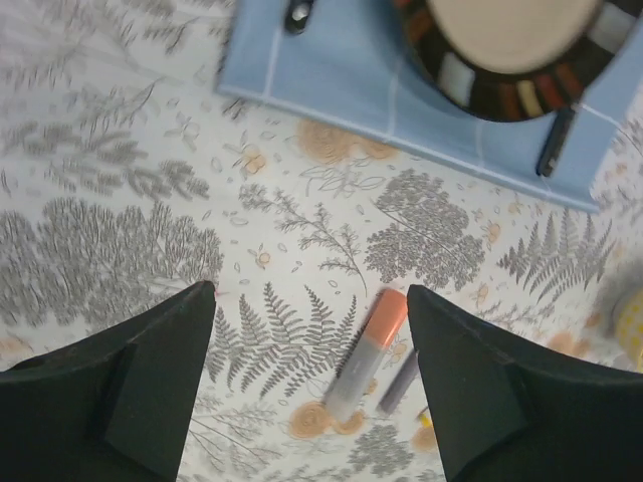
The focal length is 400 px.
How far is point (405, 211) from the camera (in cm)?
30.0
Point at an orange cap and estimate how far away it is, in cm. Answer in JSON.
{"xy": [387, 318], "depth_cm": 30.7}
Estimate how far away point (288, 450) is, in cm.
34.2
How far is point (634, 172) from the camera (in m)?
0.38
